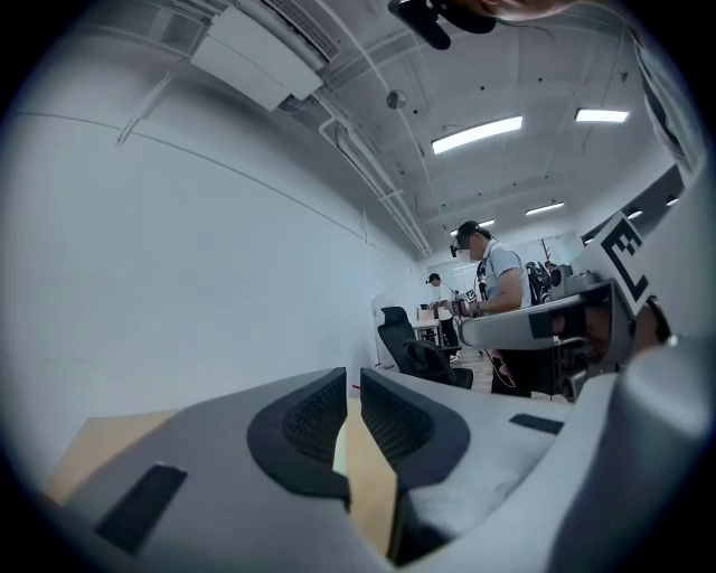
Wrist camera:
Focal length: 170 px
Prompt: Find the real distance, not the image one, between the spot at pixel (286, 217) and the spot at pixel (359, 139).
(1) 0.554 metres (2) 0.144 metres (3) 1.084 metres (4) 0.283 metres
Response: 3

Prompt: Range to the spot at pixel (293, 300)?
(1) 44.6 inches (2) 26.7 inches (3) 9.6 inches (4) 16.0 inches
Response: 1

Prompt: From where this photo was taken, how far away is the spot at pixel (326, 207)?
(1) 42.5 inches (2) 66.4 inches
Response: 2

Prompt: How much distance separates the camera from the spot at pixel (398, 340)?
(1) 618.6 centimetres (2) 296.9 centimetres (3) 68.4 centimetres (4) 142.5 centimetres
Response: 4

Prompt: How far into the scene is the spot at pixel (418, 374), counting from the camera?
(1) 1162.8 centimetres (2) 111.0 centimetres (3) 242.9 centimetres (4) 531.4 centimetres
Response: 2

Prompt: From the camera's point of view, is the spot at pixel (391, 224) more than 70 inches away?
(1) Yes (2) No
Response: 1

